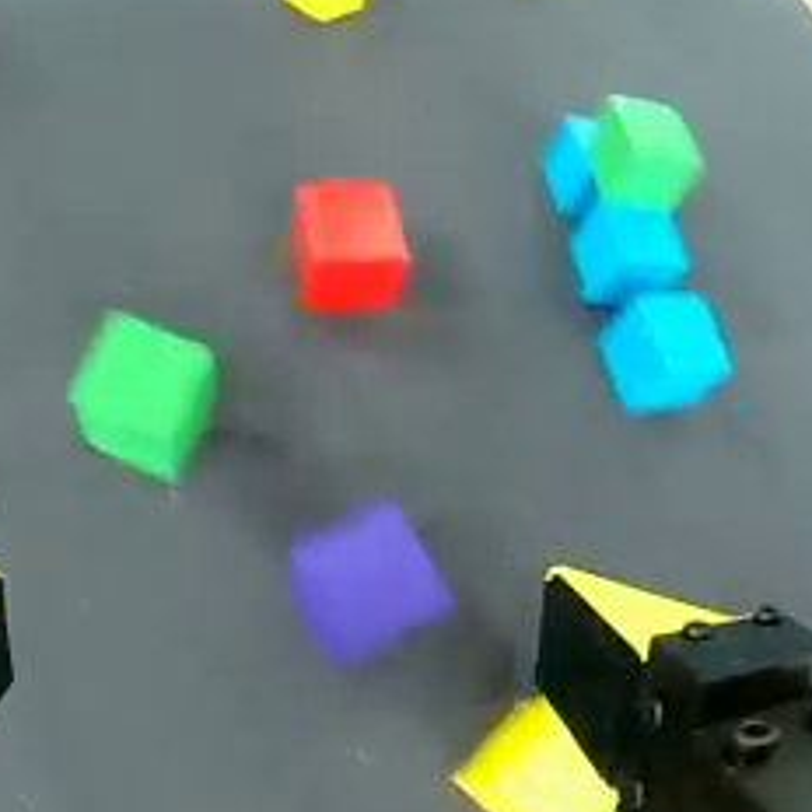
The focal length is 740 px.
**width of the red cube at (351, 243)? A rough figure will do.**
Approx. 0.03 m.

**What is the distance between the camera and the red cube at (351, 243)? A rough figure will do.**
Approx. 0.23 m.

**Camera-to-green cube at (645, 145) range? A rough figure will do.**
Approx. 0.23 m.

